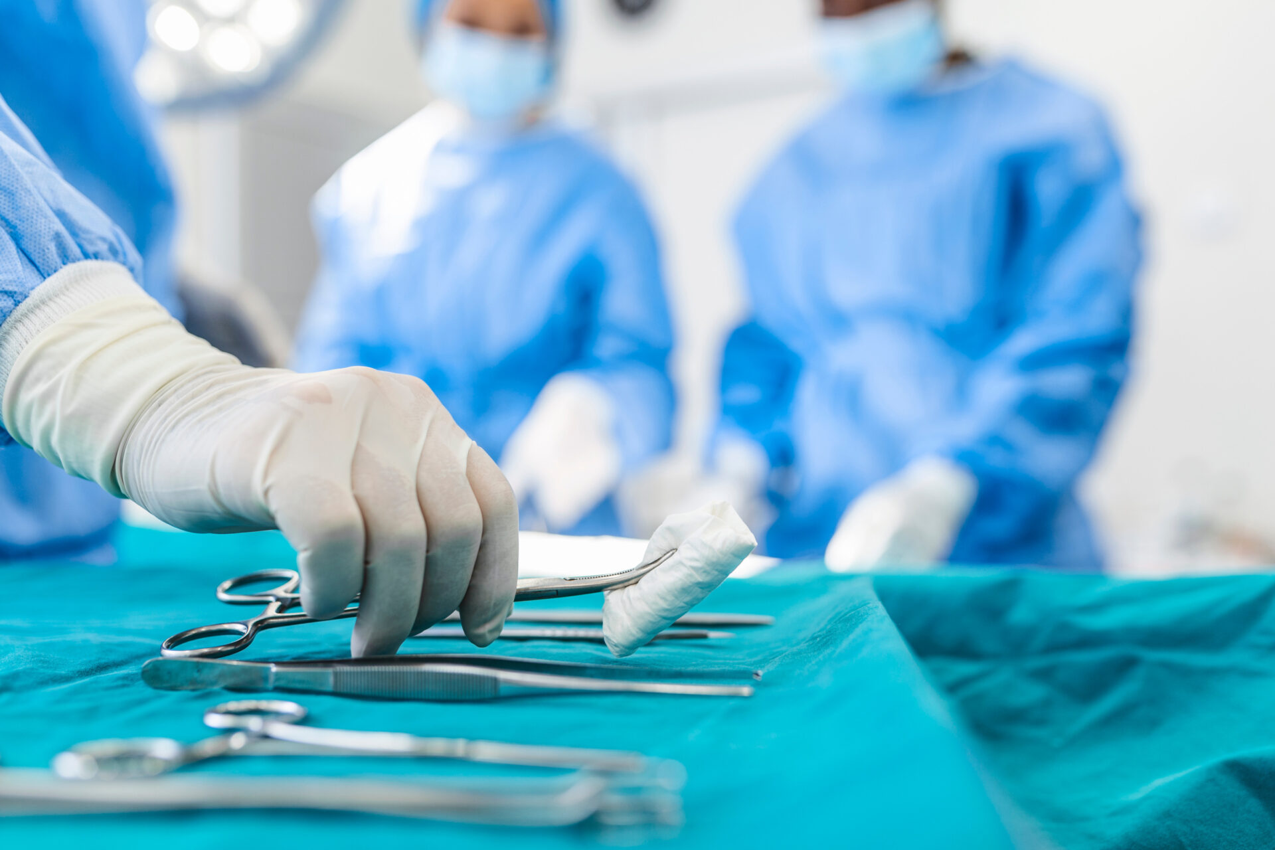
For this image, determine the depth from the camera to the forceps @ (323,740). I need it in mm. Somewhere near 371 mm.
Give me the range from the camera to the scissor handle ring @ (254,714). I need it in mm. 396 mm from the camera.
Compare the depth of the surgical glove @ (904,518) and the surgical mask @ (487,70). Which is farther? Probably the surgical mask.
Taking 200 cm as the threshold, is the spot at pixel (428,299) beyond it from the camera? no
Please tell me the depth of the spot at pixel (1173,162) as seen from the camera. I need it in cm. Close to 169 cm.
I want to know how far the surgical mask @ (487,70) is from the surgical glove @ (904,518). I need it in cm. Just about 62 cm.
